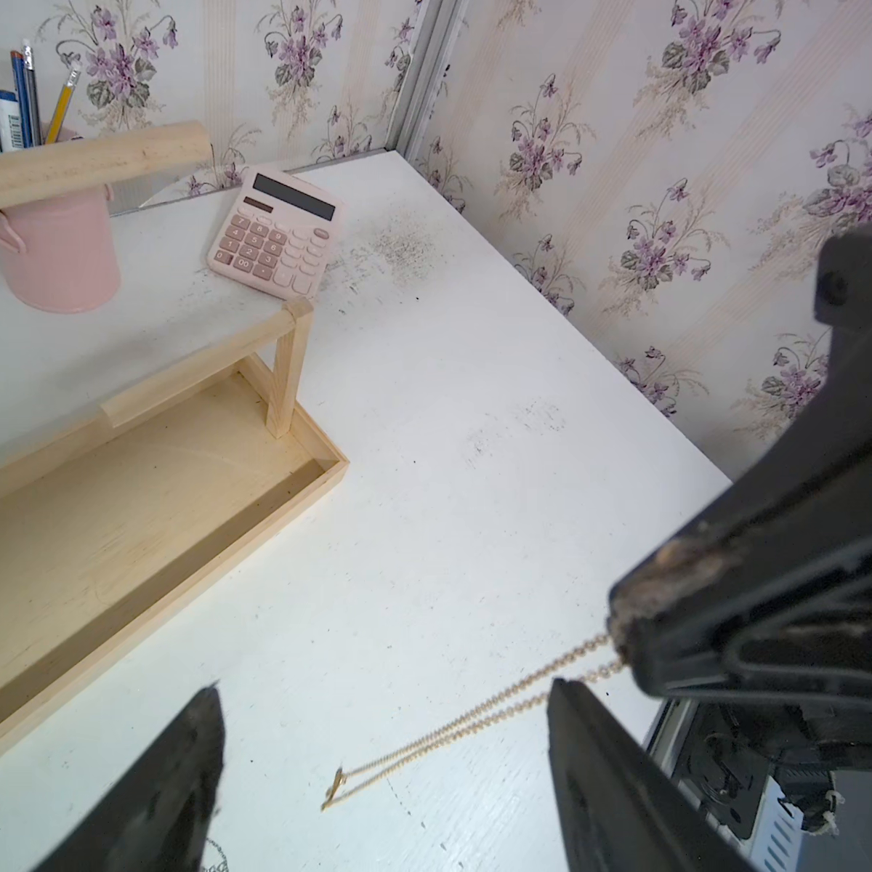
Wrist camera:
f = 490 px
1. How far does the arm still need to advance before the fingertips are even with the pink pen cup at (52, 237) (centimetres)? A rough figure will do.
35
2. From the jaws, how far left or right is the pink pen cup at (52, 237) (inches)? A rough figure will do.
left: 11
